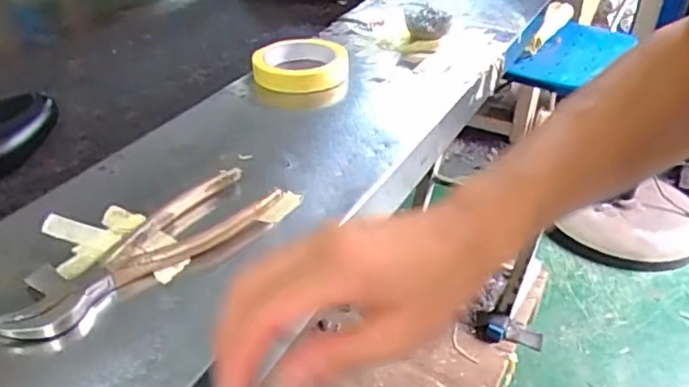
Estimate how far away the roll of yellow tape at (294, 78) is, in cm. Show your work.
Endpoints: (251, 69), (349, 63)
Physical size: about 10.6 cm
Apparent size = sqrt((349 - 251)^2 + (69 - 63)^2) = 98 px
Focal length: about 590 px
Depth = focal length * physical size / apparent size = 590 * 10.6 / 98 = 63.8 cm
